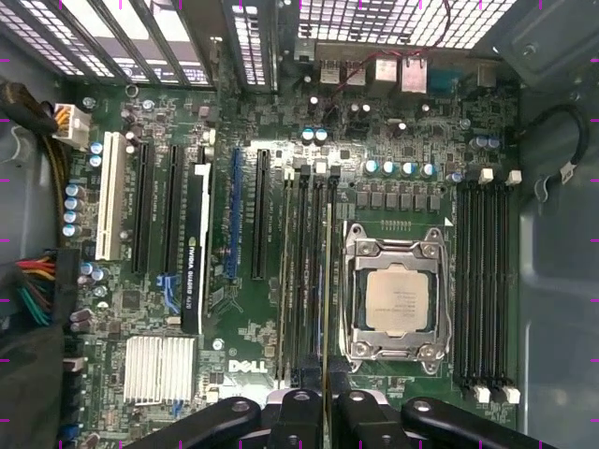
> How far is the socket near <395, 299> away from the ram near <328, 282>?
The vector from the socket near <395, 299> to the ram near <328, 282> has a length of 49 mm.
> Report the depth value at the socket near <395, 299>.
The socket near <395, 299> has a depth from the camera of 253 mm.
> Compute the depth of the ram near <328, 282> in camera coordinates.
Along the camera's viewing axis, the ram near <328, 282> is 246 mm out.
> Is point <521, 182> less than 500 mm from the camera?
Yes.
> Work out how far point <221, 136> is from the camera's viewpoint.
From where the picture was taken, point <221, 136> is about 198 mm away.
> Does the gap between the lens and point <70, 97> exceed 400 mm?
No.
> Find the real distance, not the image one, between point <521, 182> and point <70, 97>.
The distance from point <521, 182> to point <70, 97> is 328 mm.
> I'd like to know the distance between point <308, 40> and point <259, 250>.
A straight line from point <308, 40> to point <259, 250> would be 139 mm long.
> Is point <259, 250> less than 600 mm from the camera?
Yes.
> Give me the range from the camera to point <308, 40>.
Point <308, 40> appears at a camera distance of 232 mm.
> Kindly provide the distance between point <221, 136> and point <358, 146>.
Straight-line distance, point <221, 136> to point <358, 146>: 109 mm.
